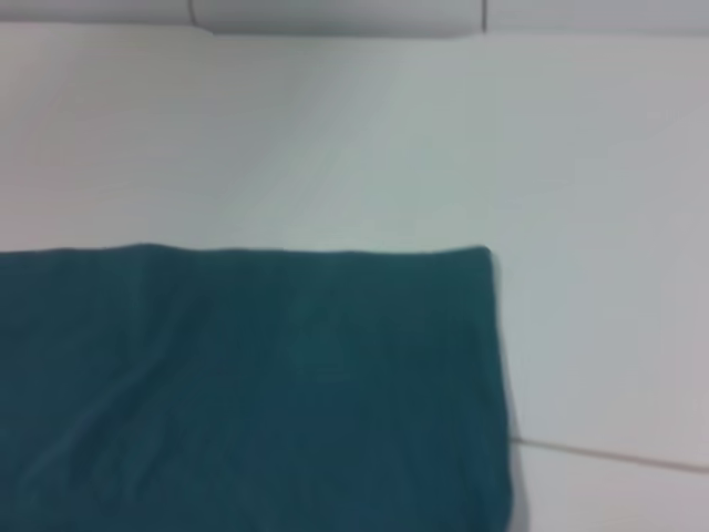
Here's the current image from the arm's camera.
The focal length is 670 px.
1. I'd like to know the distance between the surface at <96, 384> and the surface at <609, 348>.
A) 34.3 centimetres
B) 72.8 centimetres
A
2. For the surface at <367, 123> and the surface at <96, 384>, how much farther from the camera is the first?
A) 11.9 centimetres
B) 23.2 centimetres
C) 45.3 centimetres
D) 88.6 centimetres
B
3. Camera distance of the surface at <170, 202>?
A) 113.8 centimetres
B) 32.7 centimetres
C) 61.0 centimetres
C
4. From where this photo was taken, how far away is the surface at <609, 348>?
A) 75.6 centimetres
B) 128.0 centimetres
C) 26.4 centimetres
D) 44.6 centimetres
D
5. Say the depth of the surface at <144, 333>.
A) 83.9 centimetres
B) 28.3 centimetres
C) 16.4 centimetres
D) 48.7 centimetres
D
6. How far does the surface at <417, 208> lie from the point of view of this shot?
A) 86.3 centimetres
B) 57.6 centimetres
B
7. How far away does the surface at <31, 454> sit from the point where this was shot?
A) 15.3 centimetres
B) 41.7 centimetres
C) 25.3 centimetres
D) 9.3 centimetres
B
